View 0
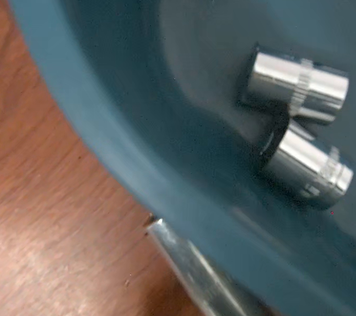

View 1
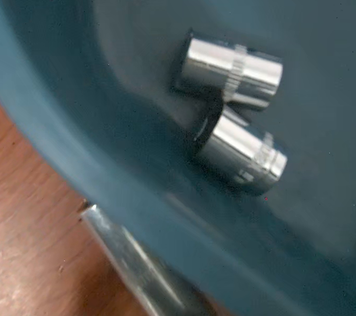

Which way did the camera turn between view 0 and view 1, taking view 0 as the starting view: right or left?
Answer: right
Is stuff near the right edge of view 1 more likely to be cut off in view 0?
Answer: yes
